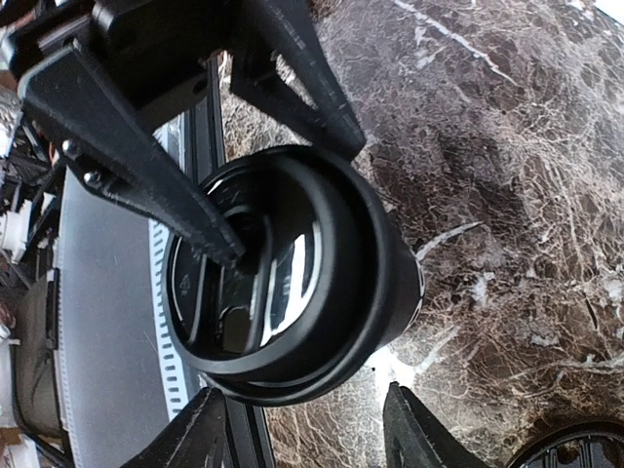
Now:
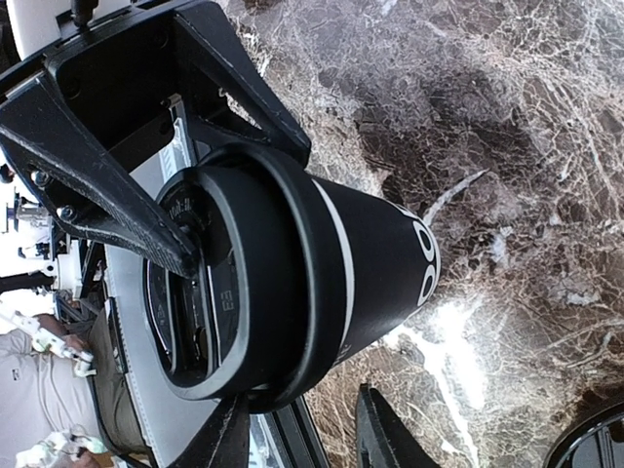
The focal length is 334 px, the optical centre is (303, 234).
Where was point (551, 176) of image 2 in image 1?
[534, 238]
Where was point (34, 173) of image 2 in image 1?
moved
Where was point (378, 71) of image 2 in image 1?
[402, 116]
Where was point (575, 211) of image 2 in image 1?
[548, 269]
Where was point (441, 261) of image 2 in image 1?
[426, 292]
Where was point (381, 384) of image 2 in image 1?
[348, 397]
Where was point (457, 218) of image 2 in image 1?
[448, 258]
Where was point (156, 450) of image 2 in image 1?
[73, 436]
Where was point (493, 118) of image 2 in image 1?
[495, 181]
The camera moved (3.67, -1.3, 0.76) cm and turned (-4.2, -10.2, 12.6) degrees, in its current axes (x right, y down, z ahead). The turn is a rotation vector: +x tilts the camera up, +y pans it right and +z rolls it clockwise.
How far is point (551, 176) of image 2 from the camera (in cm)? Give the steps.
Same point in image 1: (534, 238)
Lens distortion: too large to triangulate
Depth ≈ 12.0 cm
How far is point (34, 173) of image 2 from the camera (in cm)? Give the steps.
Same point in image 1: it moved, so can't triangulate
Depth ≈ 8.8 cm
